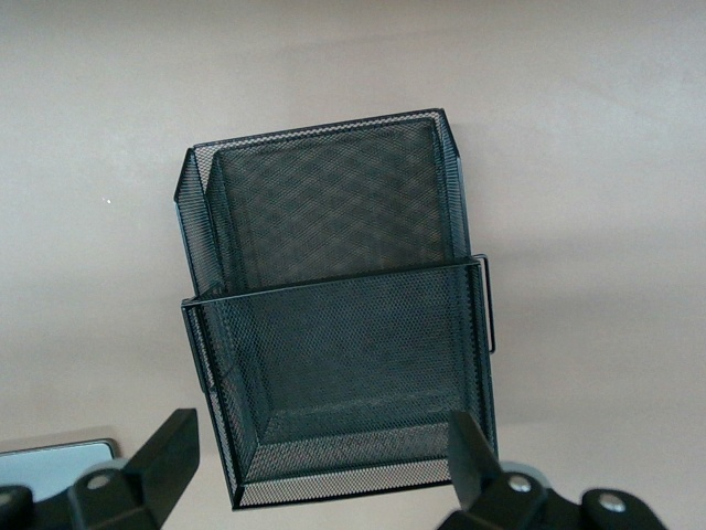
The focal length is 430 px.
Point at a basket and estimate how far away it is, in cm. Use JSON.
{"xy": [334, 319], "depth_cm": 50.5}
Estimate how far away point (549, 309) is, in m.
0.50
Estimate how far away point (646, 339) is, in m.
0.51
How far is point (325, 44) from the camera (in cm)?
45.2
